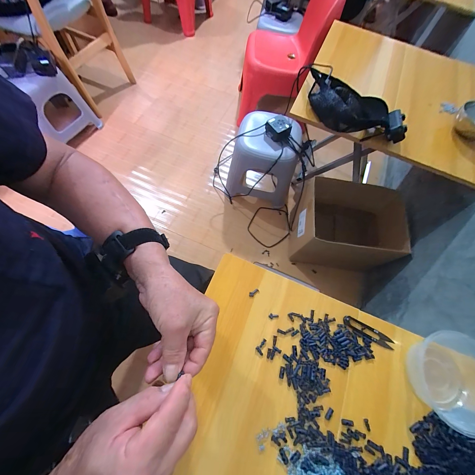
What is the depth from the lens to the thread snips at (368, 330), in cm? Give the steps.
Opposite edges: (343, 318), (393, 344)
Physical size across the view ~ 10.9 cm
Size in the image = sqrt((393 - 343)**2 + (344 - 318)**2) = 56 px
Focal length ~ 210 px
Distance = focal length * physical size / size in the image = 210 * 10.9 / 56 = 40.9 cm
